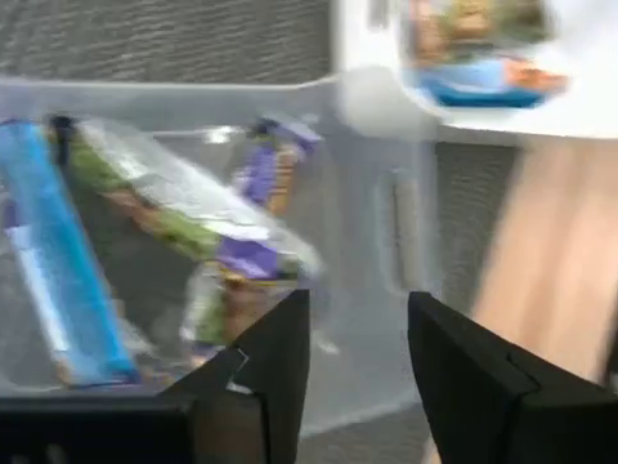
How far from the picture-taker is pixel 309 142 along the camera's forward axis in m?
0.22

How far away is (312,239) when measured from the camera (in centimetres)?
23.1

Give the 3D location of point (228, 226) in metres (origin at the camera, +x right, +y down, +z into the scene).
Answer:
(-0.035, -0.002, 0.184)

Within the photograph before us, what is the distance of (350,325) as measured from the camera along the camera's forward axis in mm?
242

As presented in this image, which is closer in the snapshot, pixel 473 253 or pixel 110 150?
pixel 110 150

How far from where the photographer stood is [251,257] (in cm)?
18.8

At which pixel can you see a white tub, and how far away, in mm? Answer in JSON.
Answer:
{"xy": [357, 90], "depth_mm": 219}

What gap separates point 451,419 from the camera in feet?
0.25

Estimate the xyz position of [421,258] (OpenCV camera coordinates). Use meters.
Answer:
(0.071, 0.017, 0.259)

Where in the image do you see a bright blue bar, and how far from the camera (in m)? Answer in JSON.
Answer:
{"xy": [36, 259], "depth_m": 0.164}

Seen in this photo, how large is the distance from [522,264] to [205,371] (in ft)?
0.90

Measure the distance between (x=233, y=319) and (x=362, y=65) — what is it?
0.511 ft

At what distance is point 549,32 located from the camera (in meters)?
0.26

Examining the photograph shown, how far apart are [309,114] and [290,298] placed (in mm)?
153

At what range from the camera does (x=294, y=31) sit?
0.23m

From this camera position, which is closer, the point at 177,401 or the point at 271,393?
the point at 177,401

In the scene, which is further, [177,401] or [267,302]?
[267,302]

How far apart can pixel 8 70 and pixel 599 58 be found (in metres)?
0.34

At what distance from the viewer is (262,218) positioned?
19.2 cm
